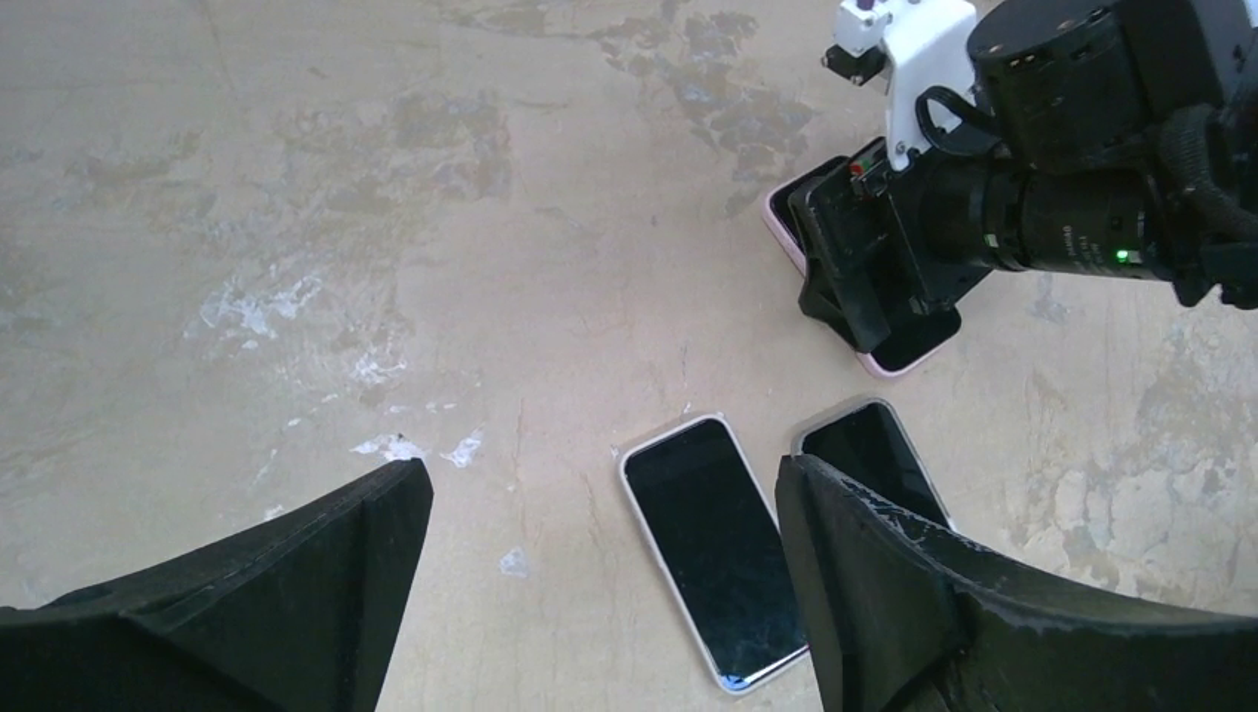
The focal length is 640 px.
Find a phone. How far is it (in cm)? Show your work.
Pixel: (700, 505)
Endpoints: (665, 434), (779, 670)
Size in the image = sqrt((779 - 665)**2 + (670 - 434)**2) = 262 px
True size ~ 14.9 cm
Distance from the camera = focal length * true size / size in the image = 640 * 14.9 / 262 = 36.4 cm
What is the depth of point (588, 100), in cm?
44.3
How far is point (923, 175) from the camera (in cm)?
31.7
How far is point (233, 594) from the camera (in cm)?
7.5
